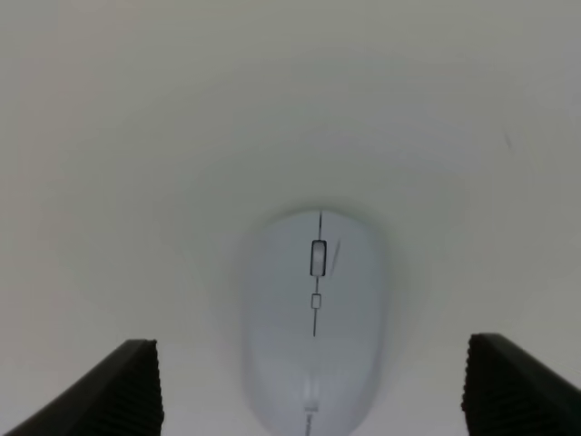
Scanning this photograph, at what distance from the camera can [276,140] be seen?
0.268 metres

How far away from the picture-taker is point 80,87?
0.272 m

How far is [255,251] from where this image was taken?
0.860 ft

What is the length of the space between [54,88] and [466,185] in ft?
0.671

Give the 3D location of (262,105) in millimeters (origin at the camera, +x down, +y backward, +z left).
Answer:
(-53, -269, 13)

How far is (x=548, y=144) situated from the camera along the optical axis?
26.4 cm

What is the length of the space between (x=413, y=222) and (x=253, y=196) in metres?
0.077

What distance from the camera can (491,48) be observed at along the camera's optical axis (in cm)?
26.9

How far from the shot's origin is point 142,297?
26.1 cm

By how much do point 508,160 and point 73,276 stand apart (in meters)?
0.213

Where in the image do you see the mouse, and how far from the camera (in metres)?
(313, 318), 0.254 metres

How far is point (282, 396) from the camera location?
0.253 meters

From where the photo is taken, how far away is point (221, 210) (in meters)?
0.265

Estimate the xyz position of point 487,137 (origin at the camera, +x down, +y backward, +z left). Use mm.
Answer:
(-37, -265, -94)
